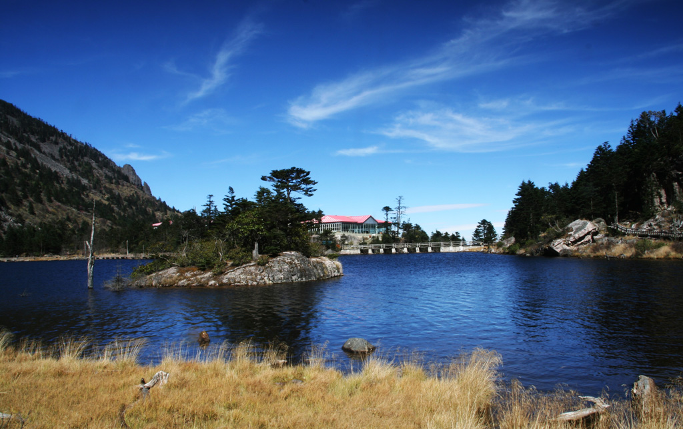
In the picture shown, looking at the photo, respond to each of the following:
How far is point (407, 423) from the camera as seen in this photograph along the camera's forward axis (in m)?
8.53

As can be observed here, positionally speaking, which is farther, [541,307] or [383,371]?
[541,307]

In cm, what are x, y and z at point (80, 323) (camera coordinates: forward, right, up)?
(2586, -1768, -736)

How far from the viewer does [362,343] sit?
60.5 feet

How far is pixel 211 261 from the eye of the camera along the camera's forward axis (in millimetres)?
47562

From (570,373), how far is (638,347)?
20.2 ft

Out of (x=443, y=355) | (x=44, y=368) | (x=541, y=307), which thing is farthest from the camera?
(x=541, y=307)

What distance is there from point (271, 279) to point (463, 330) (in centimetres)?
2973

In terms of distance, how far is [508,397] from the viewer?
12023mm

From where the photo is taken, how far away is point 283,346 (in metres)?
19.2

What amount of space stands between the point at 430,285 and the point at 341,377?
37530mm

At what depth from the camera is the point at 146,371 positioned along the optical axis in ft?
41.0

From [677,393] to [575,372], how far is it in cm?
336

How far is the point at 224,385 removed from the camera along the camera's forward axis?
10.9 meters

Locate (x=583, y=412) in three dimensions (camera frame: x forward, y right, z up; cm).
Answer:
(984, 623, -511)

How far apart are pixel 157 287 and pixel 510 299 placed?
127 ft

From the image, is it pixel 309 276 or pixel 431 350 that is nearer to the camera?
pixel 431 350

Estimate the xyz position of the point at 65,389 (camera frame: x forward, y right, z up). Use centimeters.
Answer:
(997, -722, -458)

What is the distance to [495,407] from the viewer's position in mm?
11125

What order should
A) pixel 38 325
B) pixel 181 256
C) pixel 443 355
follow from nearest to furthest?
1. pixel 443 355
2. pixel 38 325
3. pixel 181 256

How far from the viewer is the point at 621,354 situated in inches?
687

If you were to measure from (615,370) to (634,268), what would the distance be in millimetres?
48769

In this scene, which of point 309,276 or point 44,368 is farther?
point 309,276
